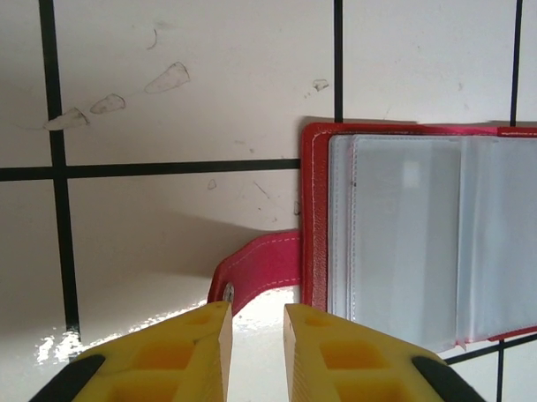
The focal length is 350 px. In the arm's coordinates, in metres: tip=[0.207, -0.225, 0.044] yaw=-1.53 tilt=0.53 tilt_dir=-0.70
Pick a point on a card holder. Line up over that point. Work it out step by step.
Card holder: at (432, 248)
Spot straight below the gripper: (226, 284)
Gap right in the picture ~ 0.090 m
Gap up in the picture ~ 0.006 m
Picture right, in the arm's axes = (cos(yaw), sin(yaw)) = (cos(-1.53), sin(-1.53)) = (0.041, -0.999)
Picture up, in the arm's axes = (-sin(yaw), cos(yaw)) = (0.999, 0.041)
Move = gap right * picture right + gap up * picture up = 0.090 * (0.041, -0.999) + 0.006 * (0.999, 0.041) = (0.010, -0.090) m
Goal = tip + move = (0.207, -0.225) + (0.010, -0.090) = (0.217, -0.315) m
Distance to move = sqrt(0.010**2 + (-0.090)**2) = 0.091 m
Lined up to begin with (within 0.02 m)? 0.091 >= 0.02, so no
